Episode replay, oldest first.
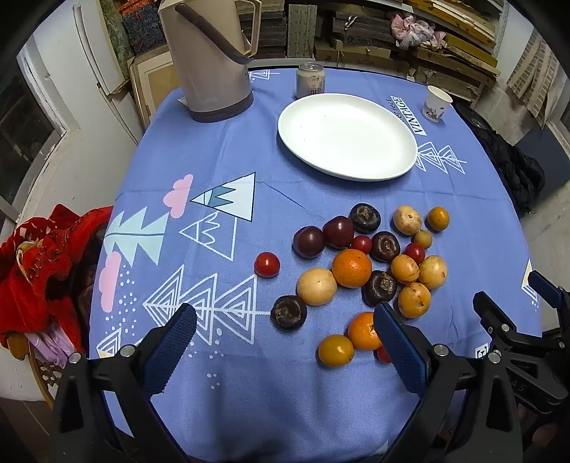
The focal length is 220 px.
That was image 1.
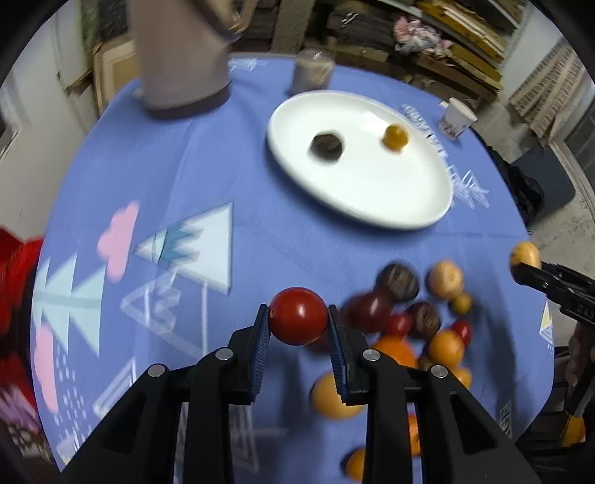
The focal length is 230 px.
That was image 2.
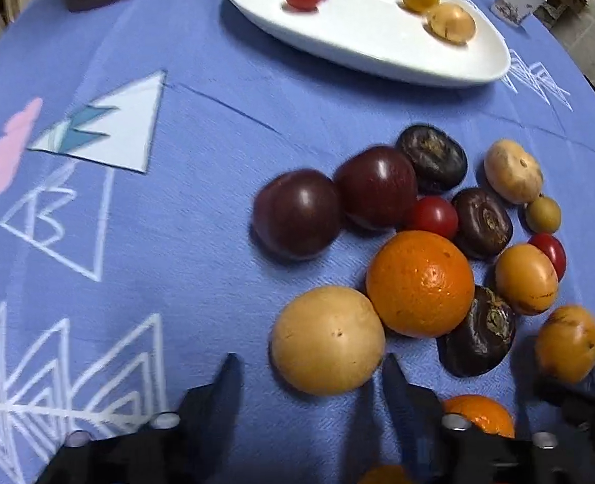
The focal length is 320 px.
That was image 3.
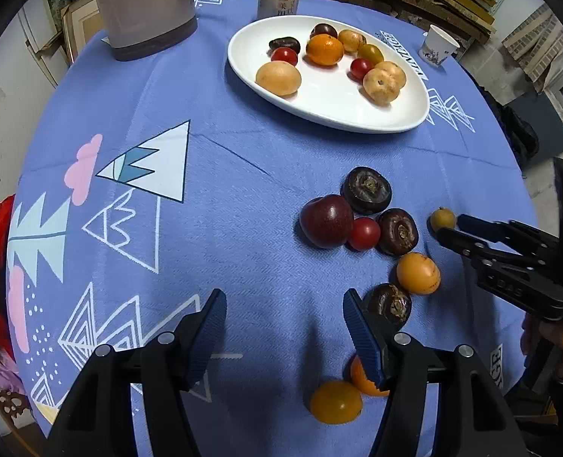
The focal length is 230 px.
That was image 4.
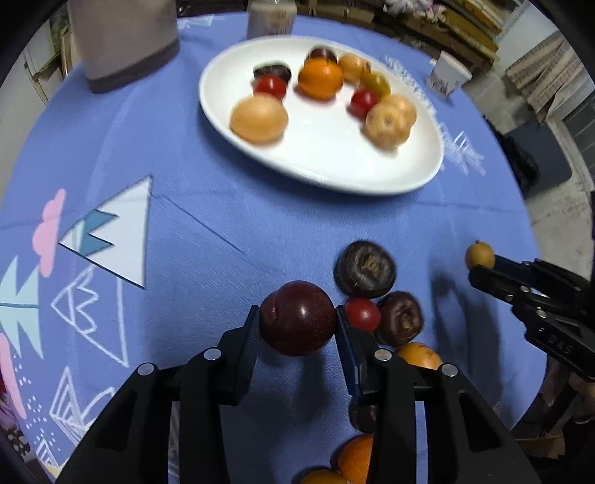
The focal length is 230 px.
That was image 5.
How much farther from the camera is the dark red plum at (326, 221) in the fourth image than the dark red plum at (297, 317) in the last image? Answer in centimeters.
5 cm.
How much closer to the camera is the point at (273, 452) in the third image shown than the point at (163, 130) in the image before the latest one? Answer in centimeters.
8 cm.
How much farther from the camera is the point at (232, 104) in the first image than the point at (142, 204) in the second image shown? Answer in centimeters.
18 cm.
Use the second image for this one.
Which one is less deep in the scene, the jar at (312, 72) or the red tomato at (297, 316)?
The red tomato.
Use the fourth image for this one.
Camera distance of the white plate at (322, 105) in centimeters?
22 cm.
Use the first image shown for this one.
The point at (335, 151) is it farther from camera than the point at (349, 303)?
Yes.
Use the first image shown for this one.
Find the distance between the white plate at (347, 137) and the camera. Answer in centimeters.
36 cm.
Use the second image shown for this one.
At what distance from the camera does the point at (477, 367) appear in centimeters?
19 cm.
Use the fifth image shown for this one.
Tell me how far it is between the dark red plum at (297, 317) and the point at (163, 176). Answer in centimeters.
15 cm.
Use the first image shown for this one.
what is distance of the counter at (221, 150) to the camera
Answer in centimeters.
37 cm.
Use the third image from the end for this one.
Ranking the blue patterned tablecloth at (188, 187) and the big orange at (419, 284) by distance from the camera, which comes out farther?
The blue patterned tablecloth.
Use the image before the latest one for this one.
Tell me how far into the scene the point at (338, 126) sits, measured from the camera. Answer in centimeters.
19 cm.
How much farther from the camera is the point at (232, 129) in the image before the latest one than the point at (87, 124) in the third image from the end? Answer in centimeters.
4 cm.
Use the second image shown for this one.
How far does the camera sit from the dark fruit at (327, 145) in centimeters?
24 cm.
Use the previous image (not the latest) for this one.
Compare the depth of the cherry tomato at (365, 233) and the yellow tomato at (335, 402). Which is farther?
The cherry tomato.
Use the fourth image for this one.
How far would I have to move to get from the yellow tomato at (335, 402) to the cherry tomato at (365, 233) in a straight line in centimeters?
13 cm.
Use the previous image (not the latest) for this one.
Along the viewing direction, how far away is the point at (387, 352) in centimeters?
7 cm.
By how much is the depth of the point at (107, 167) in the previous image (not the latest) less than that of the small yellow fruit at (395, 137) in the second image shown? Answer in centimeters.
10 cm.
